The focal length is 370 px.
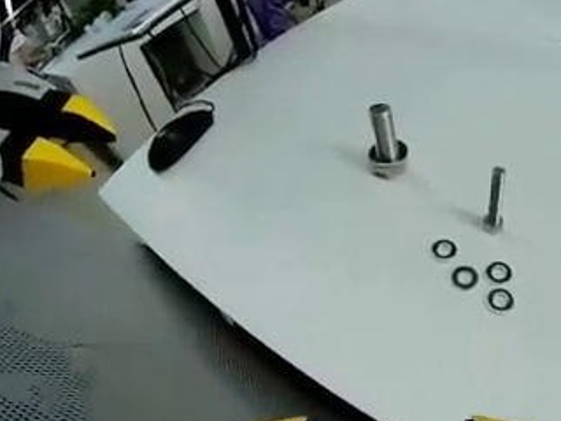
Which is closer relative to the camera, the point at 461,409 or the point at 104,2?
the point at 461,409

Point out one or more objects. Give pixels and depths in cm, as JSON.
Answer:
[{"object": "thicker steel post", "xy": [386, 135], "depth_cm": 30.3}, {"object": "black mouse", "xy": [177, 135], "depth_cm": 49.8}, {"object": "thin threaded stud", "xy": [495, 197], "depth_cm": 23.0}]

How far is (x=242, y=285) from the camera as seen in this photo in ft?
1.02

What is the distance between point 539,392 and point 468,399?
0.05 metres

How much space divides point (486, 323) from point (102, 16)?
344.2 centimetres

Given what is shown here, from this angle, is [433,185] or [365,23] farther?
[365,23]

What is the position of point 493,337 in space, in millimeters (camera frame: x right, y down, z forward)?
(137, 82, 202)

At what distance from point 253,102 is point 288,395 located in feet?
1.31

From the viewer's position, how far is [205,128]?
51.4cm

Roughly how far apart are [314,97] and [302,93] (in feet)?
0.08

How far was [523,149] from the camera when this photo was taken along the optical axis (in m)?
0.29

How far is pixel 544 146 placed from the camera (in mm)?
288

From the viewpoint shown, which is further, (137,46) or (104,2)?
(104,2)

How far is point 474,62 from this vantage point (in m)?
0.42

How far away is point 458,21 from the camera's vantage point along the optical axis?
519 millimetres

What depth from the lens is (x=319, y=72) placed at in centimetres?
51.6

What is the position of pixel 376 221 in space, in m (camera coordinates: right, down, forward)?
(0.079, 0.009, 0.301)

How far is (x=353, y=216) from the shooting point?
0.31m
